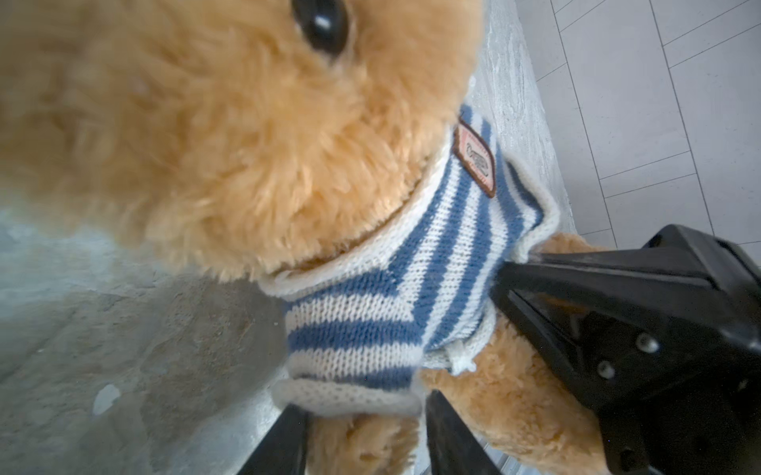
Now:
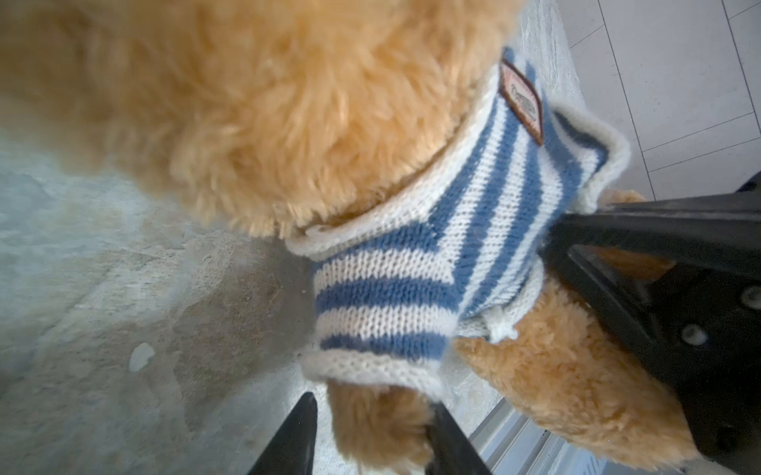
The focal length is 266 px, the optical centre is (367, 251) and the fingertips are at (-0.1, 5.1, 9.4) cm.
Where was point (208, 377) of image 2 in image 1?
[176, 415]
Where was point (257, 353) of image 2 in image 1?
[226, 388]
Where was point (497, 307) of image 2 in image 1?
[459, 341]
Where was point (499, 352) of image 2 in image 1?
[456, 382]
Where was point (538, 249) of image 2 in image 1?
[490, 289]
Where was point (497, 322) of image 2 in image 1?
[458, 356]
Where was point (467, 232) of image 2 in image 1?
[424, 277]
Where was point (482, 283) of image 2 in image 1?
[443, 319]
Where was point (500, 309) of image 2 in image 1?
[462, 343]
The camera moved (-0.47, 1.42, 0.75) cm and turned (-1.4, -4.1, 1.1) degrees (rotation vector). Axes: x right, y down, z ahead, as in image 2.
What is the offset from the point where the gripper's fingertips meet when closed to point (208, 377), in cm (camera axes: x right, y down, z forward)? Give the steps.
In image 1: (176, 415)
Lens distortion: small
Corrected for the turn = (176, 415) rotated by (1.4, 4.1, -1.1) degrees = (209, 402)
Parallax in y = 402 - 377 = 25 px
Pixels from centre = 402 - 251 = 151 px
Depth = (focal length · move down - pixels from centre · move ahead) / parallax = (266 · 1.42 - 151 · 0.75) / 25 = (377.72 - 113.25) / 25 = 264.47 / 25 = 10.6 cm
Right of the camera ≈ -6.3 cm
Down from the camera ≈ 4.6 cm
From the fingertips = (right, down, depth) - fingertips = (-6.3, 4.6, 10.6) - (-0.1, 5.1, 9.4) = (-6.2, -0.5, 1.2) cm
Between the fingers? no
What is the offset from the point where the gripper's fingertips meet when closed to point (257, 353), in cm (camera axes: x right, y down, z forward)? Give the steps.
In image 1: (226, 388)
Lens distortion: small, but non-square pixels can throw off triangulation
Estimated depth ≈ 12.2 cm
Right of the camera ≈ -5.1 cm
Down from the camera ≈ 4.3 cm
From the fingertips = (right, down, depth) - fingertips = (-5.1, 4.3, 12.2) - (-0.1, 5.1, 9.4) = (-5.0, -0.8, 2.8) cm
Between the fingers? no
